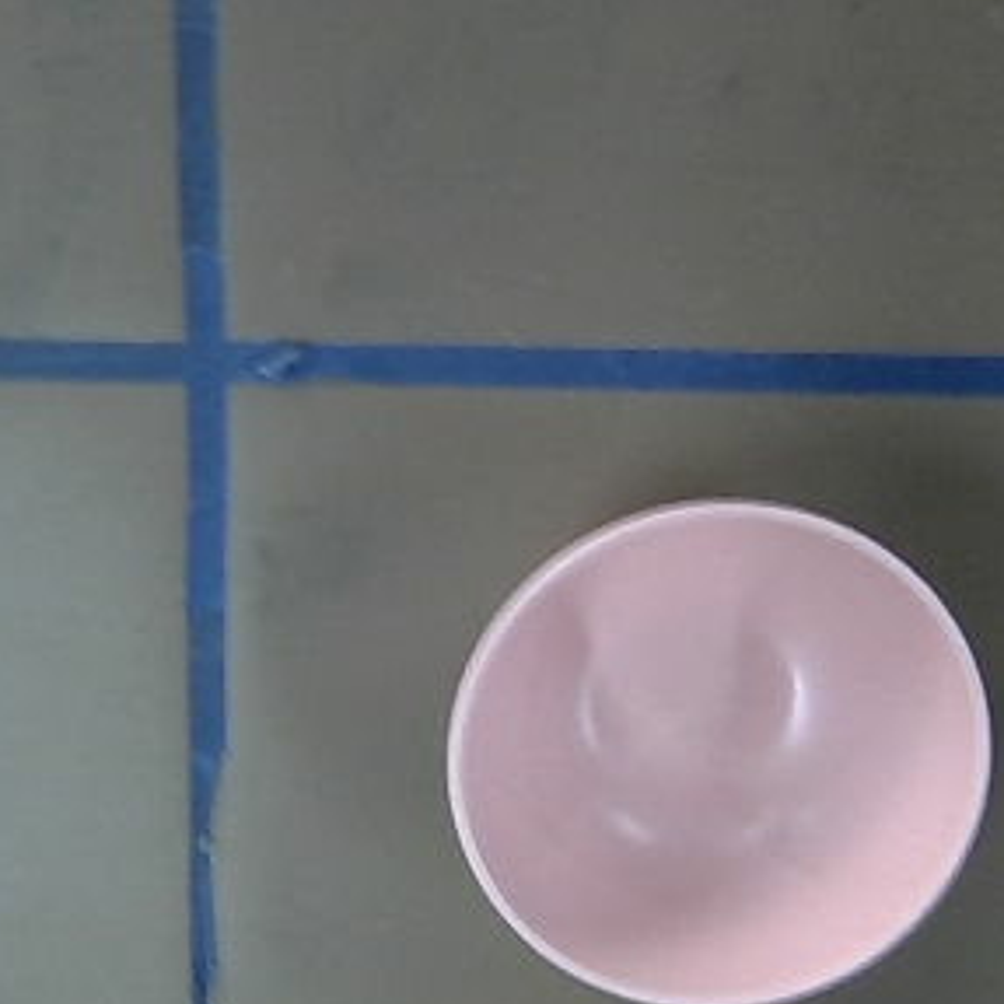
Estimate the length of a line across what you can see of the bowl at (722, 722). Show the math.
Physical span: about 12.0 cm
Edges: (449, 755), (988, 755)
Apparent span = 988 - 449 = 539 px
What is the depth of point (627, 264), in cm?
38.5
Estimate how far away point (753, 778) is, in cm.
41.3
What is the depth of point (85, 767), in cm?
42.2
